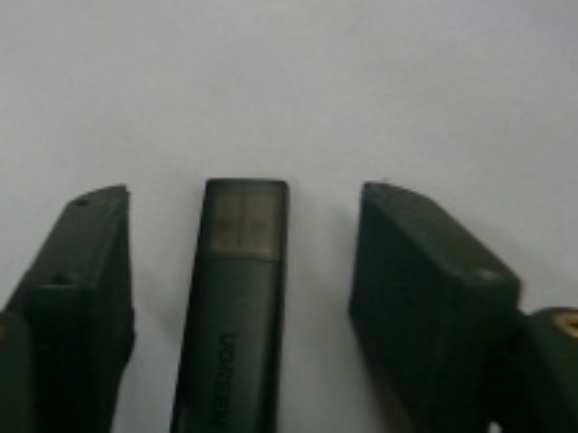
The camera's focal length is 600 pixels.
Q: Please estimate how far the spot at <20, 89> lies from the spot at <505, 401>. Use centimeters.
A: Just about 11.9 centimeters.
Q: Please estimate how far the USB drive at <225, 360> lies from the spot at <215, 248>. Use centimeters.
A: Just about 2.1 centimeters.
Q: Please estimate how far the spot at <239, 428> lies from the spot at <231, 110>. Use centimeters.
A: Just about 6.5 centimeters.
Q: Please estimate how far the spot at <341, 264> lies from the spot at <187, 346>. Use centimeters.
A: Just about 3.2 centimeters.
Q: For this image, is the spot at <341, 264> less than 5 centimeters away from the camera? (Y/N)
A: N
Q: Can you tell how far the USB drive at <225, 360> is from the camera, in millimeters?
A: About 100 millimeters.
